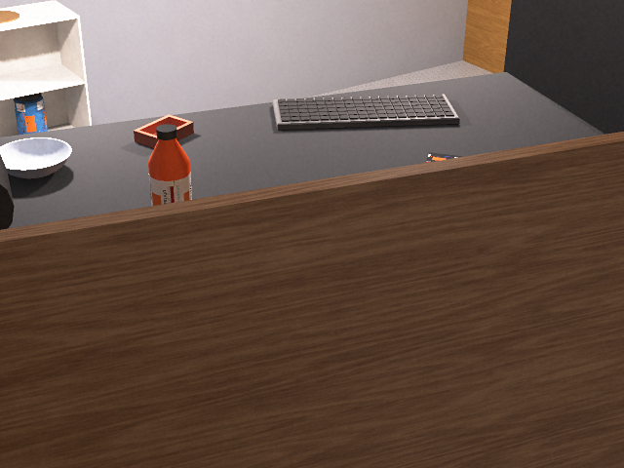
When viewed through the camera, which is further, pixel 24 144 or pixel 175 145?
pixel 24 144

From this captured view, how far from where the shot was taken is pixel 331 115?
73.29 inches

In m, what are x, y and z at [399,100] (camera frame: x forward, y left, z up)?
(1.937, -0.177, 0.271)

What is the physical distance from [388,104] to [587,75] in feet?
1.28

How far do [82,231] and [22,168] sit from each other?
956mm

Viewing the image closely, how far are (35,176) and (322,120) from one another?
21.73 inches

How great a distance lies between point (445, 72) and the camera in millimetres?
4729

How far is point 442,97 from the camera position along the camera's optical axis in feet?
6.38

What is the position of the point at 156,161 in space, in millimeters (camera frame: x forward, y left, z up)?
(1397, 228, 107)

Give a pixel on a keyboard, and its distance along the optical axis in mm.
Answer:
[364, 112], 1873 mm

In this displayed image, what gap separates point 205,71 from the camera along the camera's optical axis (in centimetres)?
405.3

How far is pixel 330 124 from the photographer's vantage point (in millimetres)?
1839

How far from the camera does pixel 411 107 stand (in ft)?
6.25

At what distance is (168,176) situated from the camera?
55.06 inches

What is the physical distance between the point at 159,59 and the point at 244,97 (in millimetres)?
465

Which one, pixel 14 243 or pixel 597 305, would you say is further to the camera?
pixel 597 305

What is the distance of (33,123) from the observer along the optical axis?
8.412 ft

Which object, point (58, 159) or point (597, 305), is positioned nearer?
point (597, 305)
